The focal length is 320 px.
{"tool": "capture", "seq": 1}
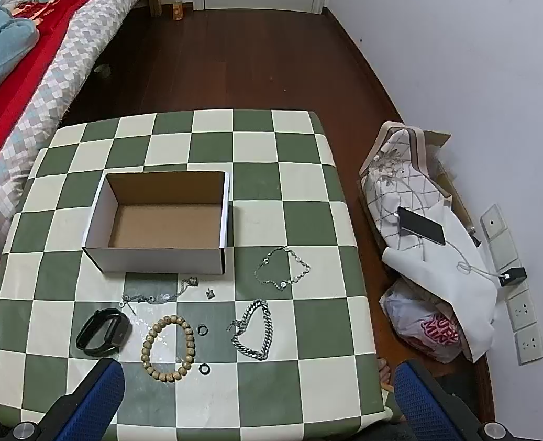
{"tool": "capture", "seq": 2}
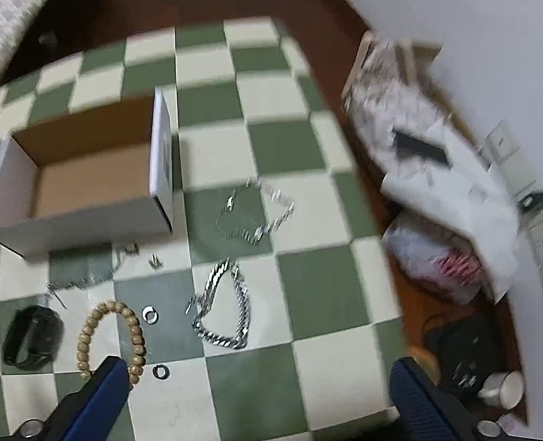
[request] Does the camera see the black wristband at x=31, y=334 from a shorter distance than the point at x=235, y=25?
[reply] yes
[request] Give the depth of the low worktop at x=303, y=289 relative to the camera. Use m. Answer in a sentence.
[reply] From the viewpoint of this photo, the low worktop at x=303, y=289 is 0.268 m away.
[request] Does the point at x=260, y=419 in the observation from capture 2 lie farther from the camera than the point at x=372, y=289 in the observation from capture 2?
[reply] no
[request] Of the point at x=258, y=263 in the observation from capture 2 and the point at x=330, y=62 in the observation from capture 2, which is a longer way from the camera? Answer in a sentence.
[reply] In terms of distance to the camera, between the point at x=258, y=263 in the observation from capture 2 and the point at x=330, y=62 in the observation from capture 2 the larger belongs to the point at x=330, y=62 in the observation from capture 2.
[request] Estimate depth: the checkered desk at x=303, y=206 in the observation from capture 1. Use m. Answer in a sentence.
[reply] The checkered desk at x=303, y=206 in the observation from capture 1 has a depth from the camera of 0.477 m.
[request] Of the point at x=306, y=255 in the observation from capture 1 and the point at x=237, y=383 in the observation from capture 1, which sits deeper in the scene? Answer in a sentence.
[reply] Of the point at x=306, y=255 in the observation from capture 1 and the point at x=237, y=383 in the observation from capture 1, the more remote from the camera is the point at x=306, y=255 in the observation from capture 1.
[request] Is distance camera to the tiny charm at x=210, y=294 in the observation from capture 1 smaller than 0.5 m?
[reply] yes
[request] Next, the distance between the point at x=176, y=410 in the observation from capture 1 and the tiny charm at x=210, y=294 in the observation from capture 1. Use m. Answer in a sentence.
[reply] The tiny charm at x=210, y=294 in the observation from capture 1 lies at a distance from the point at x=176, y=410 in the observation from capture 1 of about 0.147 m.
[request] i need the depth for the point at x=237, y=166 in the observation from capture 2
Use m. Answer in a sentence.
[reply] The range from the camera to the point at x=237, y=166 in the observation from capture 2 is 0.314 m.
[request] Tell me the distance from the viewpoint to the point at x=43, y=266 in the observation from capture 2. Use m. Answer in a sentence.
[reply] The point at x=43, y=266 in the observation from capture 2 appears at a camera distance of 0.255 m.
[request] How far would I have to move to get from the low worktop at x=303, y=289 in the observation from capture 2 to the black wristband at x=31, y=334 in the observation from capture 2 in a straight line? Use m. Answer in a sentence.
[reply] The low worktop at x=303, y=289 in the observation from capture 2 and the black wristband at x=31, y=334 in the observation from capture 2 are 0.241 m apart.
